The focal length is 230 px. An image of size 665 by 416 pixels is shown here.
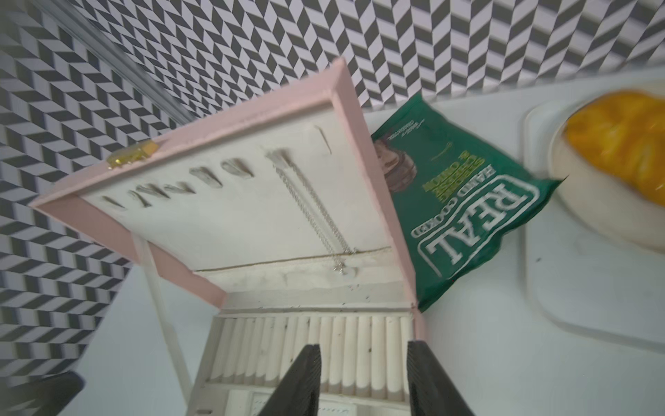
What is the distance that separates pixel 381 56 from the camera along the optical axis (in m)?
0.359

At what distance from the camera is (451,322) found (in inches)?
9.82

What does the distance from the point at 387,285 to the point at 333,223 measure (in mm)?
85

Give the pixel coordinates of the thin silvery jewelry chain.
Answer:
[321, 209]

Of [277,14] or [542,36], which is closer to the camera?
[542,36]

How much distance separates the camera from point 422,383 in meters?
0.074

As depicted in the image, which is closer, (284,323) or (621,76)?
(284,323)

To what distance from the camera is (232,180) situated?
14.9 centimetres

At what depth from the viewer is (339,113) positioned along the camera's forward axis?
9.5 centimetres

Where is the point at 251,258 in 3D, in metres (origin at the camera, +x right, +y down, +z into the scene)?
(-0.096, 0.036, 0.222)

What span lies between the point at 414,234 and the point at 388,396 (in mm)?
154

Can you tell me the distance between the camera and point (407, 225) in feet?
0.940

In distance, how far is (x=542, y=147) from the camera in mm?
297

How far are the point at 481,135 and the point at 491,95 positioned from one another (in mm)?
77

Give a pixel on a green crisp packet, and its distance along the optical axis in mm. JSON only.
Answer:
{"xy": [467, 201], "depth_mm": 272}

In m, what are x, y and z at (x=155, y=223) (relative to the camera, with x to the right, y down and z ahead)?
(-0.167, 0.004, 0.197)

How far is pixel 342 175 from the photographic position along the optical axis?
13.6cm

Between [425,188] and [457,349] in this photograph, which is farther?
[425,188]

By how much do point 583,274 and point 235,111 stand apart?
0.324m
